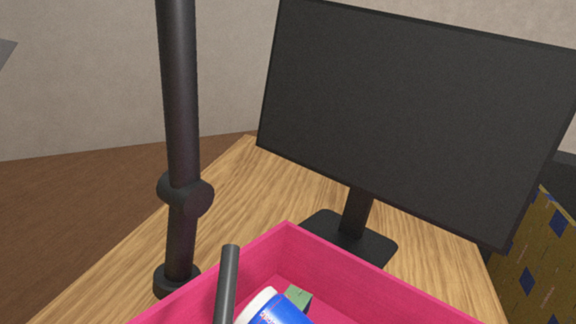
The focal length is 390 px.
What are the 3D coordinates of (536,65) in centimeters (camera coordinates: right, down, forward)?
(40.8, -15.8, 63.9)

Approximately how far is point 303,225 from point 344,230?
9.9 centimetres

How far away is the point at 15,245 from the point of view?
1.887 meters

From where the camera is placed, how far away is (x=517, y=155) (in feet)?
2.246

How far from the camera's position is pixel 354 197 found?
89.7 centimetres

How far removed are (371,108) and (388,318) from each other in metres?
0.409

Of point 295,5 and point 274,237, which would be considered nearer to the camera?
point 274,237

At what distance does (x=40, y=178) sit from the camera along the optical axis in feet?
8.098

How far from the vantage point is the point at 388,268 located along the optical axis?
861 millimetres

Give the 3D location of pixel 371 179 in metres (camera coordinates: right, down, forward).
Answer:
(0.183, 0.038, 0.852)

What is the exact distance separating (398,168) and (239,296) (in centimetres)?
40.8

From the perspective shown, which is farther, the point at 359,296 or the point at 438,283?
the point at 438,283

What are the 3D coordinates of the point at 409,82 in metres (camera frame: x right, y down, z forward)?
(0.237, -0.156, 0.759)

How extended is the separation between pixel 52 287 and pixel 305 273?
1.485 m

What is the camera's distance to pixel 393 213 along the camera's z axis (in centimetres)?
110.7

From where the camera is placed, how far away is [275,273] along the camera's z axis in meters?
0.767

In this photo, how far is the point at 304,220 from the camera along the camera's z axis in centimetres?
95.9

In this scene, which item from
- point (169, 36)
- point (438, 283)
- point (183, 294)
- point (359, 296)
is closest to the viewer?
point (169, 36)

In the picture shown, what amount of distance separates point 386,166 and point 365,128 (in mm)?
94

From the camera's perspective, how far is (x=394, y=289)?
633 mm

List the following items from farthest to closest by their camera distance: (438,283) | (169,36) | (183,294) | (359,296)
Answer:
(438,283) > (359,296) > (183,294) > (169,36)

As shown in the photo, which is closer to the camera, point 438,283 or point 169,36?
point 169,36

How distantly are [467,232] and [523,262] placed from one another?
0.592 m
